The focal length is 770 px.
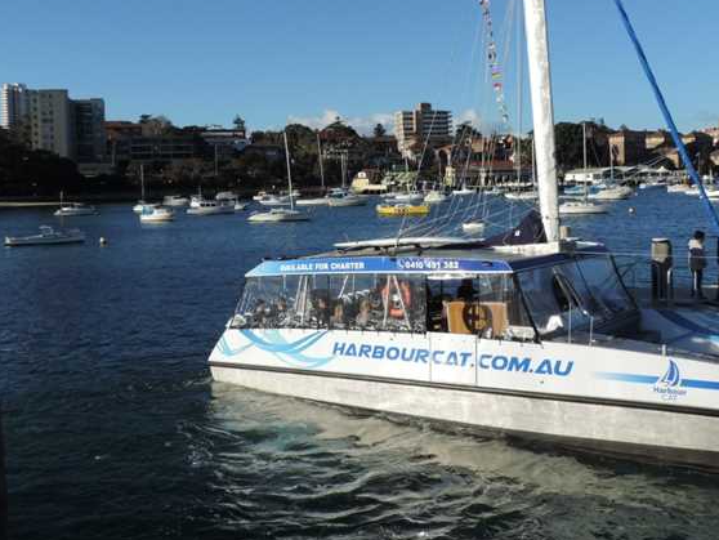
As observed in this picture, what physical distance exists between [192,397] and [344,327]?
15.7ft

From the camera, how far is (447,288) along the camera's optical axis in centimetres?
1558

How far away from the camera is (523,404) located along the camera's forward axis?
13.3m

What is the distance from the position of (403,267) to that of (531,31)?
19.5 ft

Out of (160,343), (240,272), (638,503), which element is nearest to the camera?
(638,503)

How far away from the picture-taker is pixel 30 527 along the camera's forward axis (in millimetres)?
11857

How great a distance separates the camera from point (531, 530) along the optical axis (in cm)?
1085

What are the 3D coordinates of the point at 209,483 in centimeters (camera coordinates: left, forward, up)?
(250, 1329, -356)

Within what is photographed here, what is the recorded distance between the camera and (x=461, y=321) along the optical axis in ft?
46.8

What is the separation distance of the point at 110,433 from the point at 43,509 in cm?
378

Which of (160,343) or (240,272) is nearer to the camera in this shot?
(160,343)

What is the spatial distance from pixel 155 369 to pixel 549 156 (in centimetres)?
1246

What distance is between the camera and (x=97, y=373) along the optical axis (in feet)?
72.3

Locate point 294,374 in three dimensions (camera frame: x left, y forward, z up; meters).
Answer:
(1.38, 16.71, -2.21)

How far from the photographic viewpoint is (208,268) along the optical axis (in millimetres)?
51507

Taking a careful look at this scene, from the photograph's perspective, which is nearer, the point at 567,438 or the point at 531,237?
the point at 567,438

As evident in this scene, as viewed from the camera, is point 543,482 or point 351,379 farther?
point 351,379

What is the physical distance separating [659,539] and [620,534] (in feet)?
1.62

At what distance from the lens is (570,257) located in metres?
15.0

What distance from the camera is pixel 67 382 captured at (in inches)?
833

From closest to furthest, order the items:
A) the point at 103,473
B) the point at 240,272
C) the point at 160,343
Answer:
the point at 103,473 → the point at 160,343 → the point at 240,272

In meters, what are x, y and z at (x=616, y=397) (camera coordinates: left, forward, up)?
(-4.16, 12.46, -2.05)

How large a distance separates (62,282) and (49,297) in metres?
6.46
